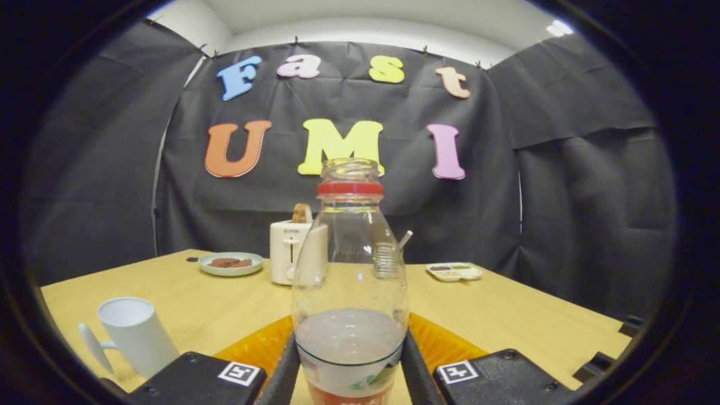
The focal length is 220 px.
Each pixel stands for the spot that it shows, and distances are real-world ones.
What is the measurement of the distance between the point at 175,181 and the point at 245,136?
16.30 inches

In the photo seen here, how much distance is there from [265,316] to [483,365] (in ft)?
1.164

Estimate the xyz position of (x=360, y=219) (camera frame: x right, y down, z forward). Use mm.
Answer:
(0, 8, 97)

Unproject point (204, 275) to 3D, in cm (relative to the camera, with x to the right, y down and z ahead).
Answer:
(-39.6, 20.1, 44.3)

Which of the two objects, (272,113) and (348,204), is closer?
(348,204)

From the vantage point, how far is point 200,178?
82.3 centimetres

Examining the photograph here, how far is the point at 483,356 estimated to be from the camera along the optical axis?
2.39 inches

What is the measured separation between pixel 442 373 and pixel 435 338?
0.121 ft

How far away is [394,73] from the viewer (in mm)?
1035

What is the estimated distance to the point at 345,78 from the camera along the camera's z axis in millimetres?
988

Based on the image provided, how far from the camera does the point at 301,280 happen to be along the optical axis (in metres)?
0.094

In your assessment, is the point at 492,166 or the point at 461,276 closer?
the point at 461,276

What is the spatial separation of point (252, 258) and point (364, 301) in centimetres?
64.9

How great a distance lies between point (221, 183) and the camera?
82.9cm

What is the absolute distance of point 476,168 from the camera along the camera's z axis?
0.958 meters

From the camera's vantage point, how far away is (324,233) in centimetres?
9.6

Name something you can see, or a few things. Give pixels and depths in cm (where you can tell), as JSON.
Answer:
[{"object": "small plate", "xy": [231, 263]}, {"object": "divided dish", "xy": [454, 270], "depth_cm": 61.5}, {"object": "white wall", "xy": [343, 37]}, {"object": "white toaster", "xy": [288, 250], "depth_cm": 46.4}]
